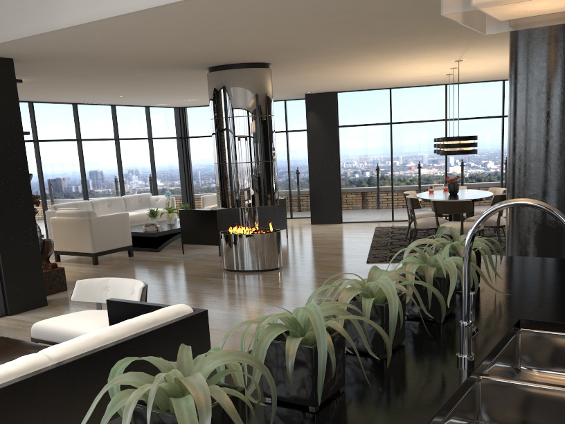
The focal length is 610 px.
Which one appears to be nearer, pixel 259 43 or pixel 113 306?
pixel 113 306

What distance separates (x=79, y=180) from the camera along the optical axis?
12.5 m

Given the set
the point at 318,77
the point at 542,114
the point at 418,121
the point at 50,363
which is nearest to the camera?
the point at 50,363

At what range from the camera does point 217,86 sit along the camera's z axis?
8.23 m

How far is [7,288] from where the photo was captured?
666 cm

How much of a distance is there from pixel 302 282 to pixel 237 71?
2.84m

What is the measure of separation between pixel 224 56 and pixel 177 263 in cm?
339

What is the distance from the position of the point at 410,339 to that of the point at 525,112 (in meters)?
2.46

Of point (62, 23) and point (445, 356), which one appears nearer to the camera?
point (445, 356)

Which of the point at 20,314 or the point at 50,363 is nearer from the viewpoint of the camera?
the point at 50,363

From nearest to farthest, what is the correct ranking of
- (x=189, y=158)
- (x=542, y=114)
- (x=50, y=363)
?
(x=50, y=363) → (x=542, y=114) → (x=189, y=158)

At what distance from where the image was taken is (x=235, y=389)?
42.3 inches

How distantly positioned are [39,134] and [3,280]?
5.74 metres

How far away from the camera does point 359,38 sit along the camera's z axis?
22.0ft

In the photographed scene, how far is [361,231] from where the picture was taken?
39.0 feet

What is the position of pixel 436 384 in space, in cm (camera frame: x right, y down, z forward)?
(36, 41, 141)

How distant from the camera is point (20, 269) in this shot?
6.80 meters

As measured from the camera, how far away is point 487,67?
1008cm

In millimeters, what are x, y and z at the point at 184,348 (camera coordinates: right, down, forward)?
(-182, 253, 1115)

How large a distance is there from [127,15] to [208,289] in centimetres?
345

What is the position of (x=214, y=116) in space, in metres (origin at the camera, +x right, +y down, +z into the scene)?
(-0.90, -1.25, 8.34)

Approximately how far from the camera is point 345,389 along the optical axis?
1.41m

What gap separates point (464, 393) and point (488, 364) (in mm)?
216
